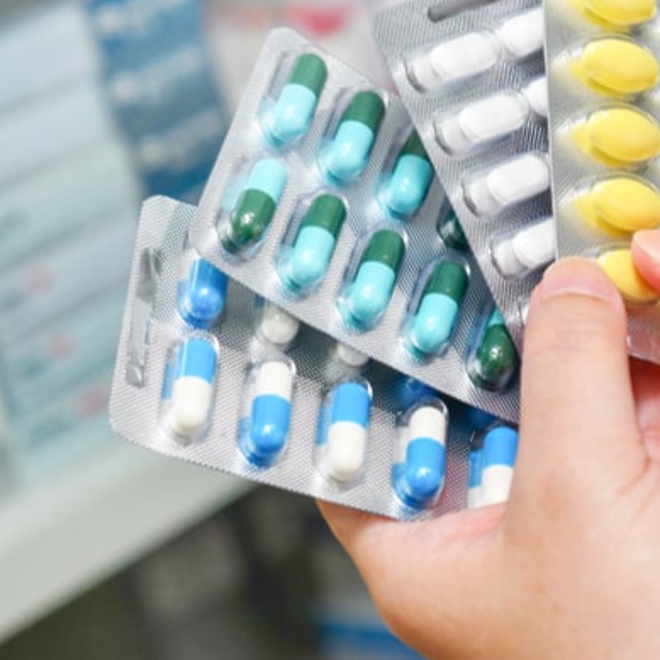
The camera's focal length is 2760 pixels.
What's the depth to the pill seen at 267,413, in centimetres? 48.9 centimetres.
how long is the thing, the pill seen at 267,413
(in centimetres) 1.9 centimetres.
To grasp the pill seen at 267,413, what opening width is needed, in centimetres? 0.8 centimetres.
